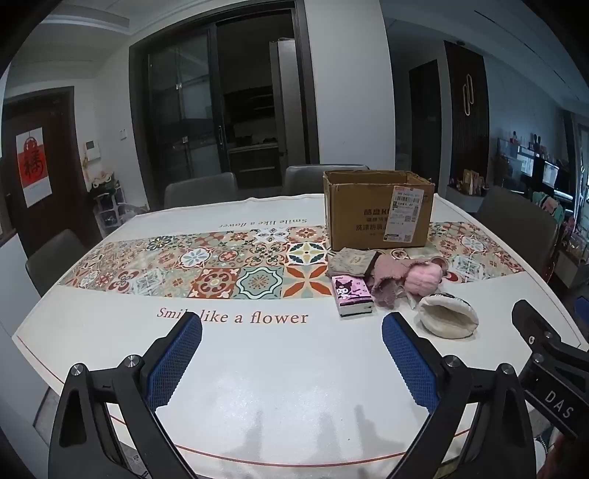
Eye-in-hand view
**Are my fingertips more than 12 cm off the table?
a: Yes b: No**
a: Yes

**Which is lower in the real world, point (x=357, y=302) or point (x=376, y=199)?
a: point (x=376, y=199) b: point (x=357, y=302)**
b: point (x=357, y=302)

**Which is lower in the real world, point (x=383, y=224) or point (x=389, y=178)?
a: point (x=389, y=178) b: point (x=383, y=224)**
b: point (x=383, y=224)

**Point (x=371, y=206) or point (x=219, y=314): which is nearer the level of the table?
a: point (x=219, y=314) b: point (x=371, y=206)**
a: point (x=219, y=314)

